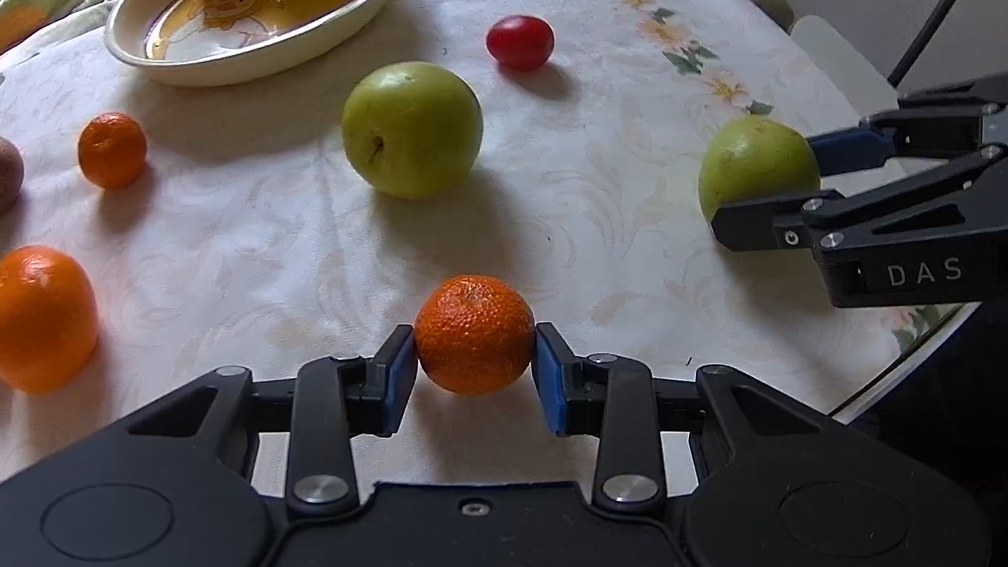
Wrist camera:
<question>0.019 metres wide hole, the red fruit at (520, 43) pass or not
Reply YES or NO.</question>
<answer>NO</answer>
<question>Estimate how far from the lens the red fruit at (520, 43) is.</question>
<answer>about 0.251 metres</answer>
